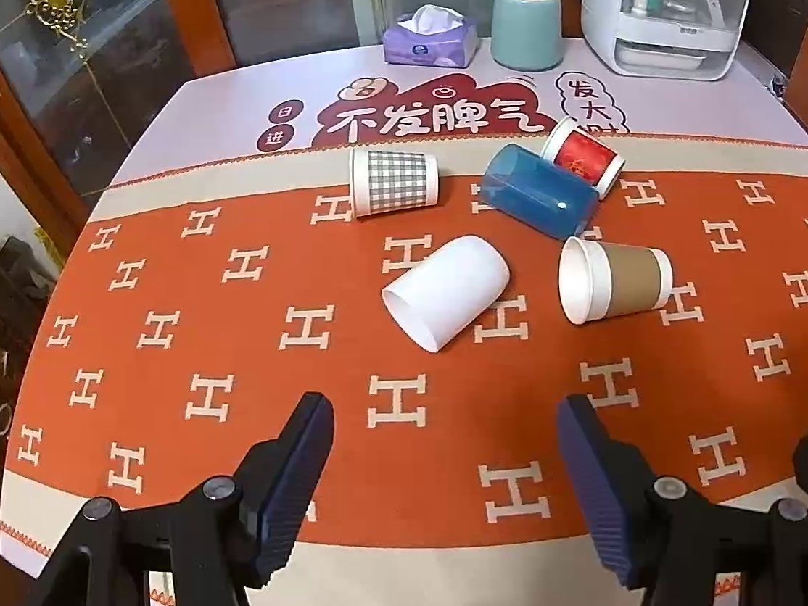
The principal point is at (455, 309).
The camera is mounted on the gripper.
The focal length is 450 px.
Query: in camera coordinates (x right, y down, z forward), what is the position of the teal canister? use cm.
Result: (11.5, -39.1, 57.7)
